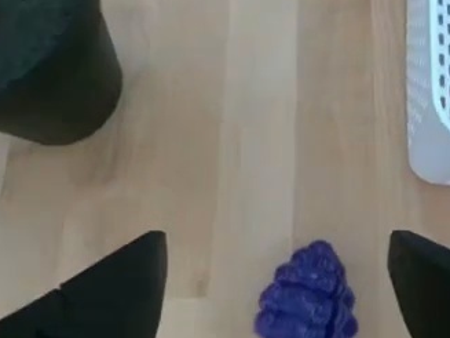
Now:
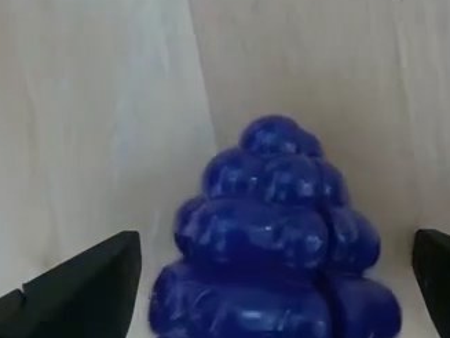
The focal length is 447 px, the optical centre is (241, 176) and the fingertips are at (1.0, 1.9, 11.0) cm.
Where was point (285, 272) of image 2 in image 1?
[320, 291]
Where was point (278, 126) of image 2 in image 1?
[323, 244]
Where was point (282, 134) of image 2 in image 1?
[325, 244]
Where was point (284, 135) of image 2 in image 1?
[325, 245]
